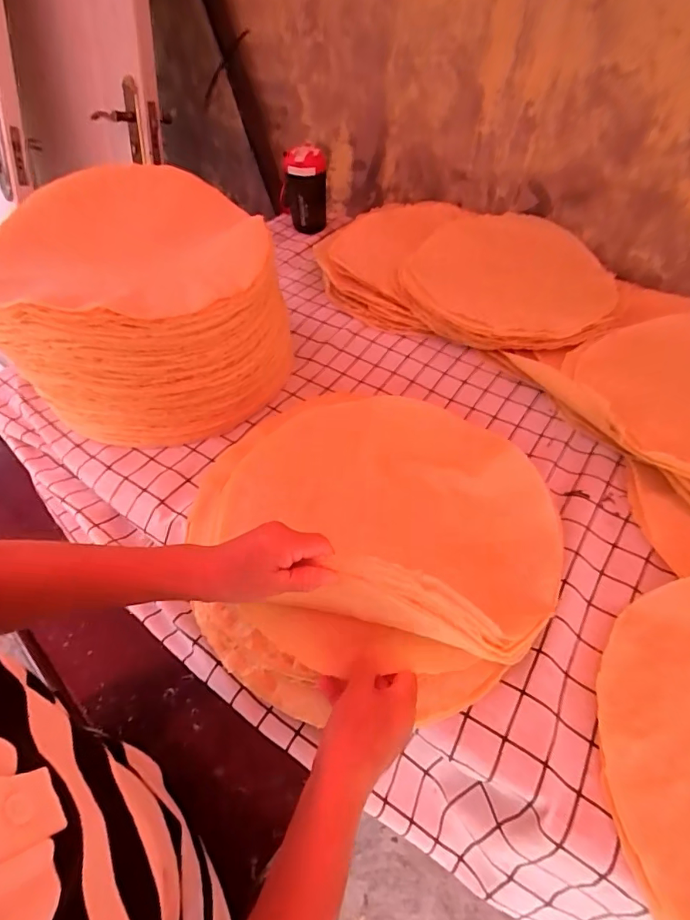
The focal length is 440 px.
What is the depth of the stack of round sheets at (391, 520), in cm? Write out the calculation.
Opposite edges: (187, 541), (562, 541)
True span ~ 40.2 cm
Span in pixels = 562 - 187 = 375 px
Depth = focal length * true span / span in pixels = 440 * 40.2 / 375 = 47.2 cm
